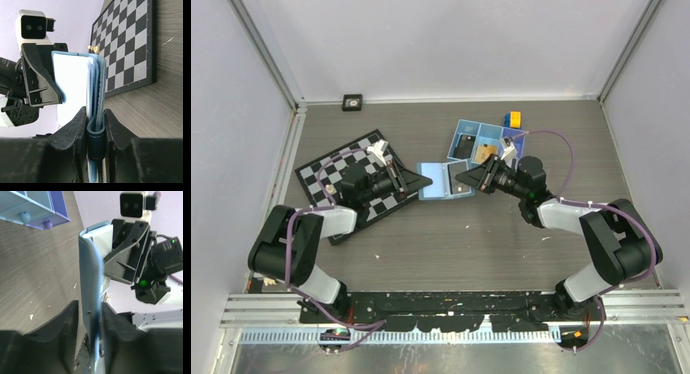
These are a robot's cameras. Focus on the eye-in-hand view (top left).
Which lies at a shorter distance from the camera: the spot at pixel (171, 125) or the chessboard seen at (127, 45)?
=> The spot at pixel (171, 125) sits closer.
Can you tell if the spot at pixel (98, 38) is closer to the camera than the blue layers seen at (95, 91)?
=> No.
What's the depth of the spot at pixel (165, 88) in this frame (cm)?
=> Somewhere near 27.6 centimetres.
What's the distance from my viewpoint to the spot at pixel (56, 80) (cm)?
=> Estimated at 21.6 centimetres.
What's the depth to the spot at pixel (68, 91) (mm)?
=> Around 195 millimetres.
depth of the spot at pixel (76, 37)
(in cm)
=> The camera is 71.9 centimetres from the spot at pixel (76, 37).
